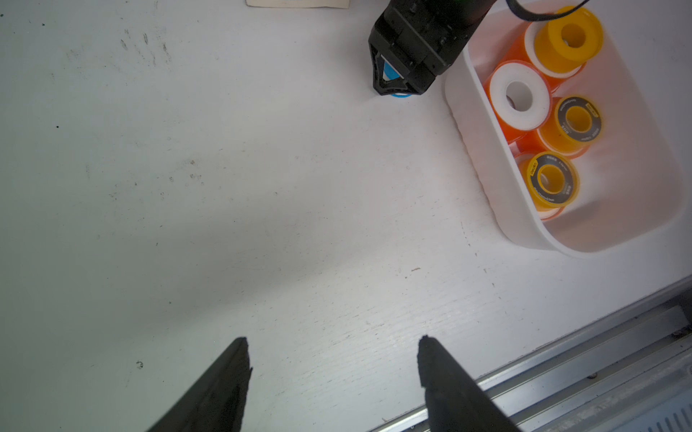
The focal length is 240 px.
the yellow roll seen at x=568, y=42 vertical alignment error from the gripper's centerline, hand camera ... 4.9 inches up
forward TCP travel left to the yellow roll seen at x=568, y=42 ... 9.5 inches
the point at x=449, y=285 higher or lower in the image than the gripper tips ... higher
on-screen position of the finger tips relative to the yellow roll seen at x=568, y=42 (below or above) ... below
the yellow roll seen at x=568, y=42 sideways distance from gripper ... 9.4 inches to the right
